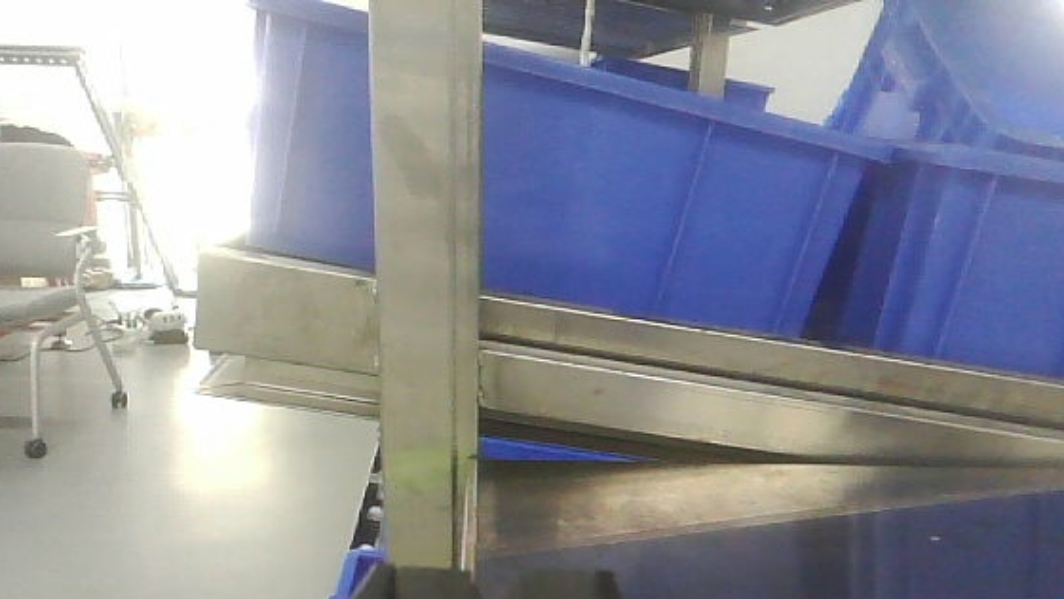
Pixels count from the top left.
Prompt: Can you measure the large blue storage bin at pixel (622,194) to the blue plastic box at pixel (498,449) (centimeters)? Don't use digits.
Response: Twenty-one centimetres

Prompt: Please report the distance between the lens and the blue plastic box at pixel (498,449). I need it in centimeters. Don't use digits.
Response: Sixty-three centimetres

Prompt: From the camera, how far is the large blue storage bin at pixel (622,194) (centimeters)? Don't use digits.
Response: Sixty-nine centimetres

